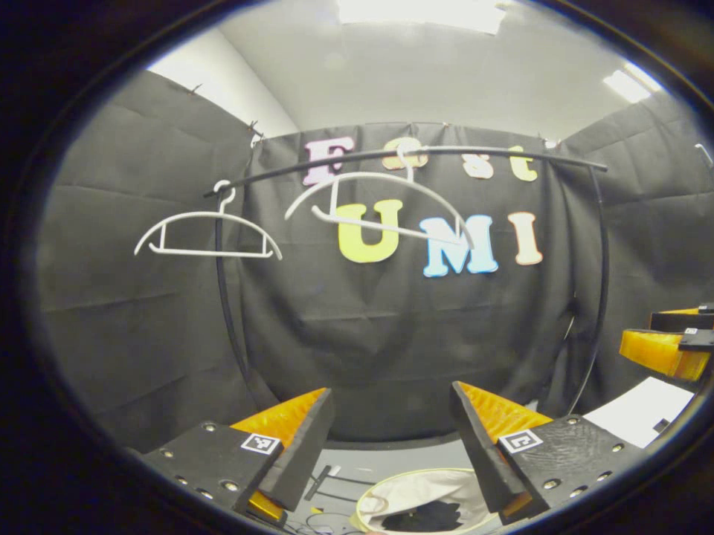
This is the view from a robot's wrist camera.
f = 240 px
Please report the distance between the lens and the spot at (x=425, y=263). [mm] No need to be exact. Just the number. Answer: 948
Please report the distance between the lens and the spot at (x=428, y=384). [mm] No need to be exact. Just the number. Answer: 875
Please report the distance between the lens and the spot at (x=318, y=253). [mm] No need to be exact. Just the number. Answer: 1049
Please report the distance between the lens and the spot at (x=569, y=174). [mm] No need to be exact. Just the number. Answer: 752
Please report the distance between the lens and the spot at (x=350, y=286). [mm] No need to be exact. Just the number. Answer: 1001
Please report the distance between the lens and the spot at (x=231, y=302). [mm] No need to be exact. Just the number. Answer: 1040
